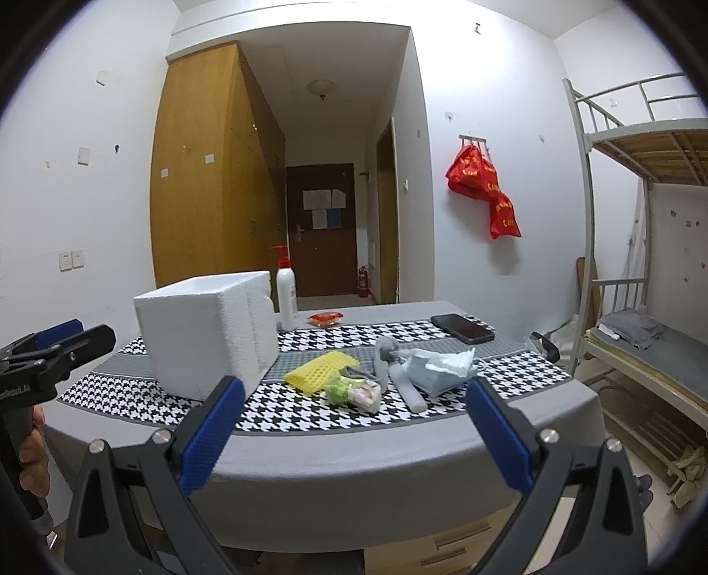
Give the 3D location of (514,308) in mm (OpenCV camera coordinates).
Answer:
(1134, 52, 1681)

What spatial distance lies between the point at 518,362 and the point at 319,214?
153.93 inches

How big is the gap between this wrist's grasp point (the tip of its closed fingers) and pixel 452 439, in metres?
0.21

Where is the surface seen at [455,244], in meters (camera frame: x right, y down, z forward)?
(0.611, -0.341, 1.538)

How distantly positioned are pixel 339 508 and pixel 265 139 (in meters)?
3.06

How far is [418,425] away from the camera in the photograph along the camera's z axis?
29.2 centimetres

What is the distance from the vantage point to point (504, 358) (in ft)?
1.41

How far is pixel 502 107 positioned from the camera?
4.363 feet

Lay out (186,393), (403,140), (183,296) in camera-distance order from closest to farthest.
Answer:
(183,296) → (186,393) → (403,140)

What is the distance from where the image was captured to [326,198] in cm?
390.6

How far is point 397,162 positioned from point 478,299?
1.35 m

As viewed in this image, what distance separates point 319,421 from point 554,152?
234.0 centimetres

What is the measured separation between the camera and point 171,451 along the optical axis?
0.192ft

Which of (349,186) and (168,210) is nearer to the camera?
(168,210)

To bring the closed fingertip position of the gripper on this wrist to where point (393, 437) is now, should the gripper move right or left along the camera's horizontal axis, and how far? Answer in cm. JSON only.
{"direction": "right", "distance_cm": 4.3}

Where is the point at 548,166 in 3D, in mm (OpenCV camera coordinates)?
(1449, -1006, 1459)

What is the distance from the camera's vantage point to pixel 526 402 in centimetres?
29.9

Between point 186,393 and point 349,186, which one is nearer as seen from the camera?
point 186,393

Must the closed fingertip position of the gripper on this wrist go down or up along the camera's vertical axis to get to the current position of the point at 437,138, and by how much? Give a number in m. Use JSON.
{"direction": "up", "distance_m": 1.020}

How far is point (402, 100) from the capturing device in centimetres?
169.0

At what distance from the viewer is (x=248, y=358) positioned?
363mm

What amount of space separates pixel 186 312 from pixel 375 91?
3055 millimetres

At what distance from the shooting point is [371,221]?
356.2 cm

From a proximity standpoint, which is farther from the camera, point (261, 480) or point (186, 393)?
point (186, 393)

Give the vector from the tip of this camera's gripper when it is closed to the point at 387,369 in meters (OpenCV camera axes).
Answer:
(0.050, 0.071, 0.285)

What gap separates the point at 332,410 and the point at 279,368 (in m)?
0.16

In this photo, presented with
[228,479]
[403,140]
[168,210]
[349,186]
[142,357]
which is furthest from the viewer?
[349,186]
